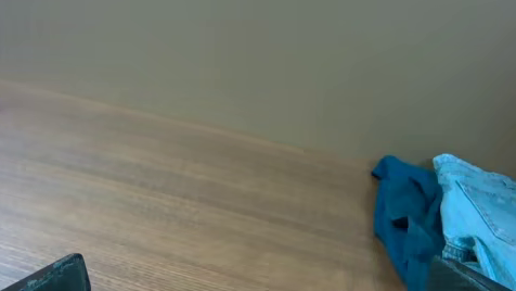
Query: Identify whether the dark fabric at pixel (410, 192) is left or right of the gripper in the image.
Result: right
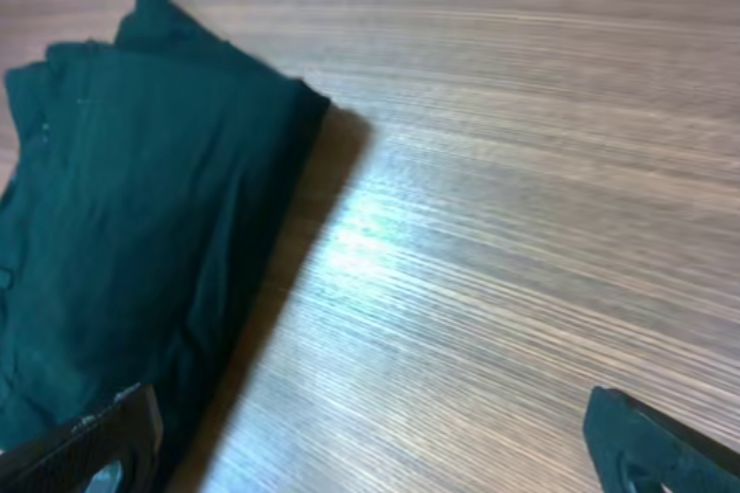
Query: Identify whether the dark fabric at pixel (104, 271) is left or right of the gripper in the image.
Result: left
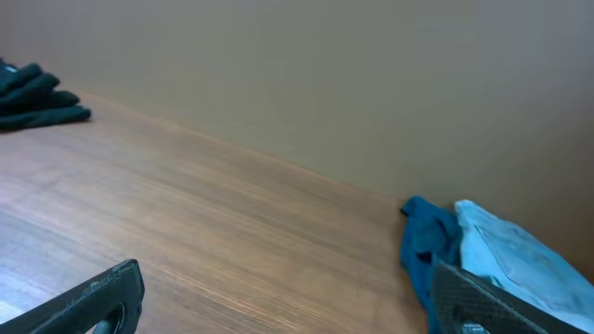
Query: Identify whether the blue garment at pixel (432, 237) is left or right of the gripper in the image.
Result: right
